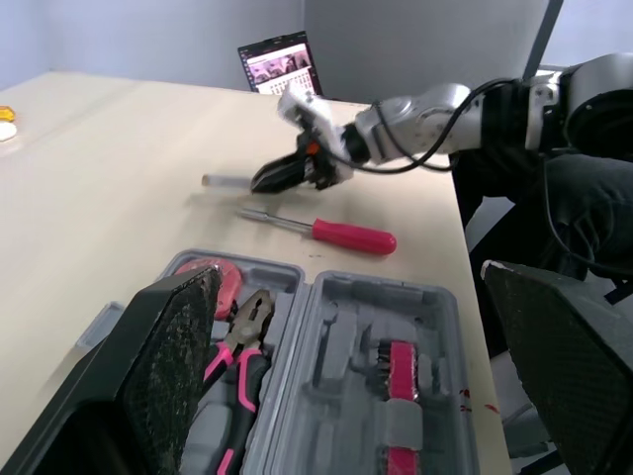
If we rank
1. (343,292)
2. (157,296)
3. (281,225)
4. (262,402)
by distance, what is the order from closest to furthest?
(157,296) → (262,402) → (343,292) → (281,225)

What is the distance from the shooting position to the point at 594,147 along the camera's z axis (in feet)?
1.017

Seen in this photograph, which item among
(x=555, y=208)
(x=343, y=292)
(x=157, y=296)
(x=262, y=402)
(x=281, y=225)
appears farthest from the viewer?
(x=555, y=208)

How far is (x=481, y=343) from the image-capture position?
0.305 m

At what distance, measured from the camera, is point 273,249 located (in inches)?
15.40

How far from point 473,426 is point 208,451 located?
0.158 m

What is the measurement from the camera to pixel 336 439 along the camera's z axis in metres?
0.238

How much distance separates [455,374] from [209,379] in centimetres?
15.9

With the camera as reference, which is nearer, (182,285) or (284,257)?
(182,285)

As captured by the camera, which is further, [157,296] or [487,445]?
[487,445]

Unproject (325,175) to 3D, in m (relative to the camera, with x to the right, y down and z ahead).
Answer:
(0.007, -0.066, 0.417)

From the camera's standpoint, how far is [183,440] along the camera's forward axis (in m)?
0.075

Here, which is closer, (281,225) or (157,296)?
(157,296)

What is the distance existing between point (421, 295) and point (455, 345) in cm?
5.1

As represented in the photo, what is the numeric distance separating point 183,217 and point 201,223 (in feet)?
0.080

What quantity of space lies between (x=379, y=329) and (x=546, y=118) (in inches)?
8.85

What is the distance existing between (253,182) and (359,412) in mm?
274

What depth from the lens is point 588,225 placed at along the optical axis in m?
0.628

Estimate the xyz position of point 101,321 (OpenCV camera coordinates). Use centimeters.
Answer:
(-16.8, 6.4, 29.6)

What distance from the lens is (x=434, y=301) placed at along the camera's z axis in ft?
1.020

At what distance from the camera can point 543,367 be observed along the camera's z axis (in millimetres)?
77

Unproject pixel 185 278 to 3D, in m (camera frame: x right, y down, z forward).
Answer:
(-0.029, 0.009, 0.084)

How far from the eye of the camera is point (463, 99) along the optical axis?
350 millimetres
